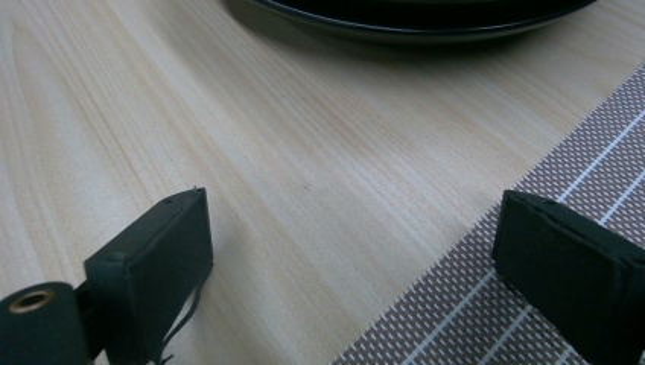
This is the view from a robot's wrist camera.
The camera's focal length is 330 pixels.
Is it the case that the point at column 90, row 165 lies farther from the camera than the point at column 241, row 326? Yep.
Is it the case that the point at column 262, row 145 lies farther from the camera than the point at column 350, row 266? Yep.
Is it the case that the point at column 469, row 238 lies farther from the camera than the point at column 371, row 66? Nope.
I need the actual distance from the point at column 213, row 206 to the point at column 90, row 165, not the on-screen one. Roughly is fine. Around 5 cm.
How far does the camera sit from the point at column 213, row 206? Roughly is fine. Around 11 cm.
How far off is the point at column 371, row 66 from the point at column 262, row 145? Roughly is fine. Around 6 cm.
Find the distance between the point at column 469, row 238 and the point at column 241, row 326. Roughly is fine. Around 7 cm.
